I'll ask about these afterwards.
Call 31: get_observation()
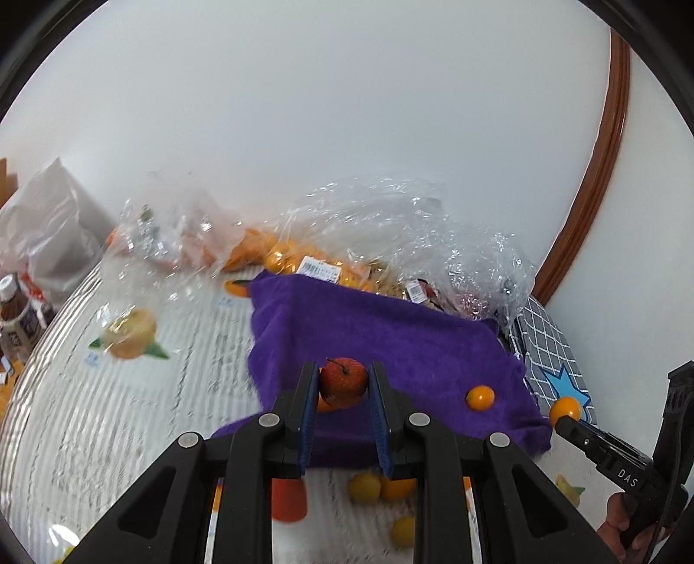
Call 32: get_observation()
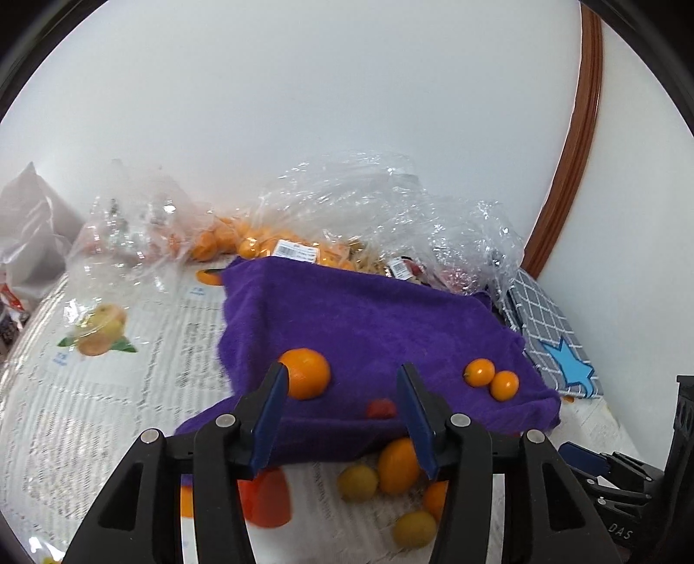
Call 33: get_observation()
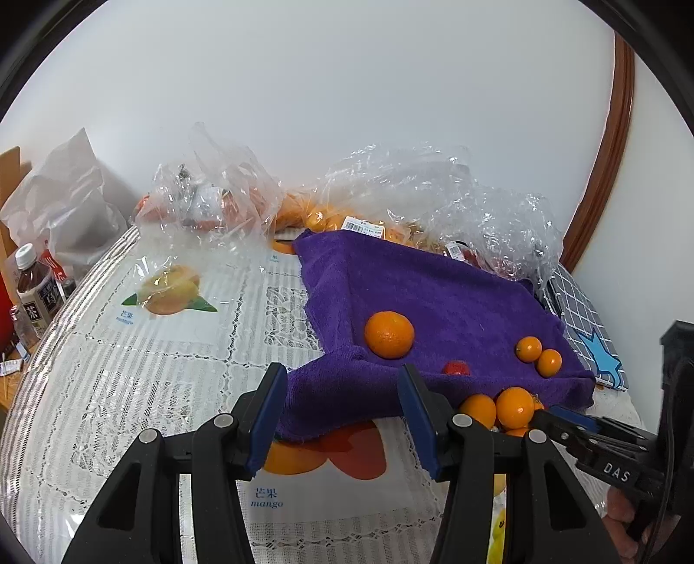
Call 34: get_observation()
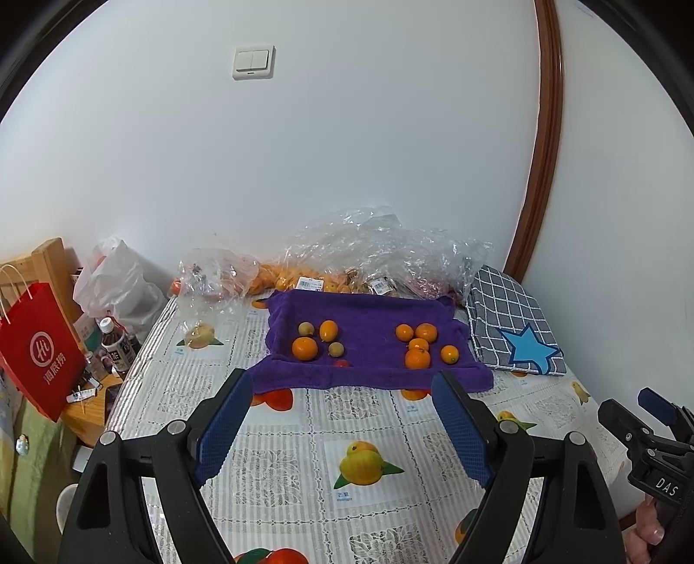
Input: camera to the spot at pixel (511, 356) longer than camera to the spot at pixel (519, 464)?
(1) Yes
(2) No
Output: 1
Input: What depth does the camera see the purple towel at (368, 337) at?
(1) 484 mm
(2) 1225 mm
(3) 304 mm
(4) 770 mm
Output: 1
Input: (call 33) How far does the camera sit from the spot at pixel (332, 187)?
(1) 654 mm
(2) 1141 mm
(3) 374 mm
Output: 3
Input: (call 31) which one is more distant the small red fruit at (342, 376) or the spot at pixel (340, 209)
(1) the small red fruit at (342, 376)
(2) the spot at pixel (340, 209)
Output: 2
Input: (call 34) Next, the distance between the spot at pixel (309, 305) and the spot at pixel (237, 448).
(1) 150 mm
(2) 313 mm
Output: 2
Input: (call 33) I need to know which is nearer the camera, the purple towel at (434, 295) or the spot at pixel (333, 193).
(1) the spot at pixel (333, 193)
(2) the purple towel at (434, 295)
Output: 2
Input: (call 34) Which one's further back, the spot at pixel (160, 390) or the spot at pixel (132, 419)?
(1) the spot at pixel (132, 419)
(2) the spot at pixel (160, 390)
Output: 2
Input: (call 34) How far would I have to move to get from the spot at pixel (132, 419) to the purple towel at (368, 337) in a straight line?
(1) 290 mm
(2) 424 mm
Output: 2
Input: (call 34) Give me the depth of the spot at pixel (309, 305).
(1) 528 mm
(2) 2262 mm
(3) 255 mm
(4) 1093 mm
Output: 1
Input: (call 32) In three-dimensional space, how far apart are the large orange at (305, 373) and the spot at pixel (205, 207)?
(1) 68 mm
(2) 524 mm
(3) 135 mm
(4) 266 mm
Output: 4
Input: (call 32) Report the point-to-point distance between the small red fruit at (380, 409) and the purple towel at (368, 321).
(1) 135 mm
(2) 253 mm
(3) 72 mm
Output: 1
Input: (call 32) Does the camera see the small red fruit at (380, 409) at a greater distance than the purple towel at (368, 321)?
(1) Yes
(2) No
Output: 2
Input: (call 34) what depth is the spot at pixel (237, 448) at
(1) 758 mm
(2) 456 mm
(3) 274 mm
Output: 3
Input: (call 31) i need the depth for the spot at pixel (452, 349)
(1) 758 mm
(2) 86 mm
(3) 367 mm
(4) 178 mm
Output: 3
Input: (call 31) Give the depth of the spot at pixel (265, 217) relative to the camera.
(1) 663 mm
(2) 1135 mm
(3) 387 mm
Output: 3
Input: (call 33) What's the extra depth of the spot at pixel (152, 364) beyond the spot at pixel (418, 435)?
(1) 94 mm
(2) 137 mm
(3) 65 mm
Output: 3
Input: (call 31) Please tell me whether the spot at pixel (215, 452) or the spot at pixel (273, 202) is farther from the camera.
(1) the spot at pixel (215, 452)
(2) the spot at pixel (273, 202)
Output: 2
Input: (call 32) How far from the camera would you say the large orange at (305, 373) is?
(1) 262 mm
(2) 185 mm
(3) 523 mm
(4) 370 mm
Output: 2
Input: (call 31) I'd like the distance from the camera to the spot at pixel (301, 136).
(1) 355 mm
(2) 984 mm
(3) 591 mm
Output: 1
